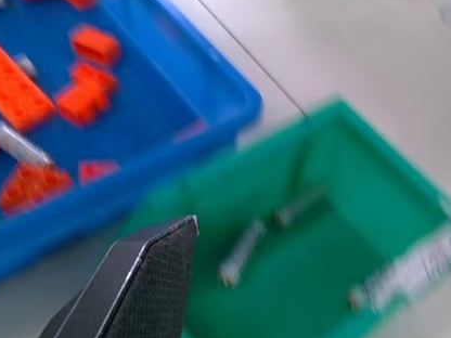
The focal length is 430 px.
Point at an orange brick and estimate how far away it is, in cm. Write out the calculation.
Pixel: (97, 46)
Edges: (72, 34), (119, 56)
Size in pixels = sqrt((119 - 72)^2 + (56 - 34)^2) = 52 px
Physical size ≈ 3.8 cm
Depth = focal length * physical size / size in pixels = 430 * 3.8 / 52 = 31.4 cm
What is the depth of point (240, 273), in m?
0.261
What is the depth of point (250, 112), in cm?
26.1
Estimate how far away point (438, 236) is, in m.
0.243
